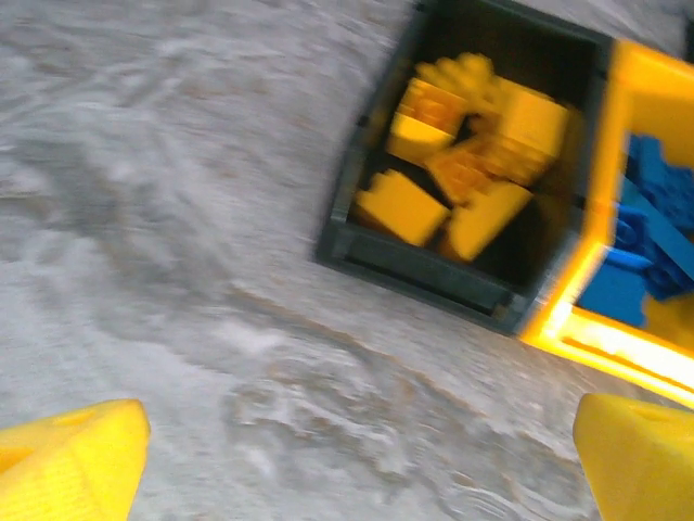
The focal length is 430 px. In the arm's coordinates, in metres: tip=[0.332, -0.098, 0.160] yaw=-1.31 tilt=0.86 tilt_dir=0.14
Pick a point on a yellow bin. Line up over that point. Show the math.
Yellow bin: pixel (648, 97)
Going straight down, the gripper lands at: (318, 435)
Offset right in the image ≈ 0.192 m
Offset up in the image ≈ 0.193 m
Image right, in the arm's axes = (cos(yaw), sin(yaw)) = (cos(-1.31), sin(-1.31)) = (0.258, -0.966)
Image up, in the arm's axes = (-sin(yaw), cos(yaw)) = (0.966, 0.258)
Move = offset right · image right + offset up · image up = 0.192 · (0.258, -0.966) + 0.193 · (0.966, 0.258) = (0.236, -0.136) m
Target = tip + move = (0.332, -0.098) + (0.236, -0.136) = (0.568, -0.234) m
Distance to move = √(0.236² + (-0.136)²) = 0.272 m
Lined up already (within 0.02 m)? 0.272 ≥ 0.02, so no
